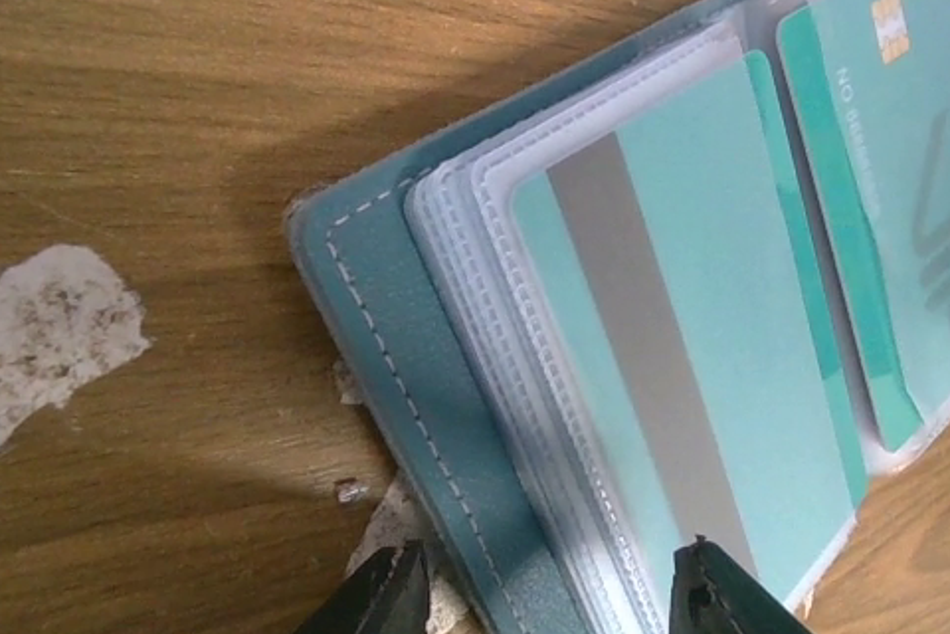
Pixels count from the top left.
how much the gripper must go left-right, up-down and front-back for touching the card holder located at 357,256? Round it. 2 centimetres to the left, then 4 centimetres up, then 1 centimetre forward.
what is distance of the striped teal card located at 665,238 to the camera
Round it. 10 centimetres.
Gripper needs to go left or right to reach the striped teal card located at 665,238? Right.
